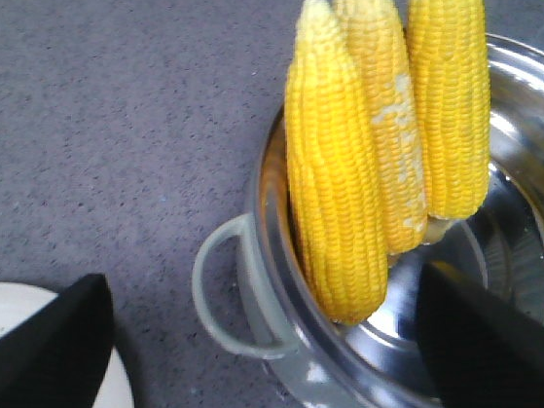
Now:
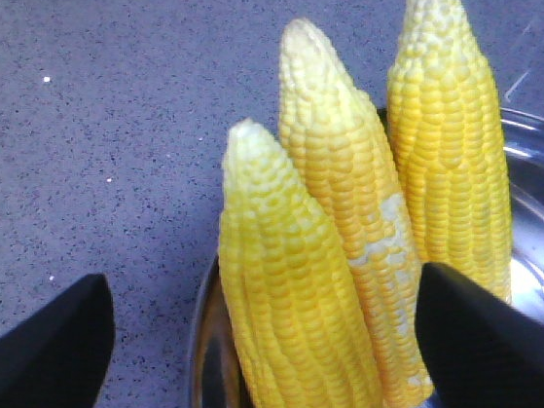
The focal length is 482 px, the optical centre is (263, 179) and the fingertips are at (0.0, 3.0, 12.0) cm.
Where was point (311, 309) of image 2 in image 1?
[343, 123]
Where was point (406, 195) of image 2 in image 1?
[414, 83]
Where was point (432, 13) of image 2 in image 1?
out of view
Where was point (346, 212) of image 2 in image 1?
[370, 80]
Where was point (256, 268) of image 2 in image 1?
[310, 93]
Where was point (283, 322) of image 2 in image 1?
[324, 131]
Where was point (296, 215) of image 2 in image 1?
[340, 60]
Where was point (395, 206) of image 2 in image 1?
[405, 85]
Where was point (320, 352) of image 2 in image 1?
[345, 157]
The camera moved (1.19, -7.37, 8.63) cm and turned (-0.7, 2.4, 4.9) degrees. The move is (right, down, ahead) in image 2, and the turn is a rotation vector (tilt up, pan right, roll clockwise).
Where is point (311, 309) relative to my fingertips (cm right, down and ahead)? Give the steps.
Match in image 1: (343, 123)
Lens distortion: small
Without the rotation = (343, 123) rotated by (0.7, -2.4, -4.9) degrees = (317, 112)
Disparity in y = 112 - 309 = -197 px
Pixels from centre = 112 - 179 = -67 px
Depth = (focal length · move down - pixels from centre · move ahead) / disparity = (482 · (-7.37) - (-67) · 8.63) / (-197) = (-3552.34 - (-578.21)) / (-197) = -2974.13 / (-197) = 15.1 cm
Right of the camera = (x - centre x) · depth / focal length = (311 - 263) · 15.1 / 482 = 1.5 cm
Down from the camera = (y - centre y) · depth / focal length = (309 - 179) · 15.1 / 482 = 4.1 cm
Offset = (right, down, depth) - fingertips = (1.5, 4.1, 15.1) - (0.0, 3.0, 12.0) = (1.5, 1.1, 3.1) cm
Would the fingertips close on that exact spot? no
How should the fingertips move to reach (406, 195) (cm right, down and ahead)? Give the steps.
Match in image 1: (414, 83)
Lens distortion: small
Without the rotation = (414, 83) rotated by (0.7, -2.4, -4.9) degrees = (384, 66)
Disparity in y = 66 - 195 = -129 px
Pixels from centre = 66 - 179 = -113 px
Depth = (focal length · move down - pixels from centre · move ahead) / disparity = (482 · (-7.37) - (-113) · 8.63) / (-129) = (-3552.34 - (-975.19)) / (-129) = -2577.15 / (-129) = 20.0 cm
Right of the camera = (x - centre x) · depth / focal length = (406 - 263) · 20.0 / 482 = 5.9 cm
Down from the camera = (y - centre y) · depth / focal length = (195 - 179) · 20.0 / 482 = 0.7 cm
Offset = (right, down, depth) - fingertips = (5.9, 0.7, 20.0) - (0.0, 3.0, 12.0) = (5.9, -2.3, 8.0) cm
Would the fingertips close on that exact spot? no
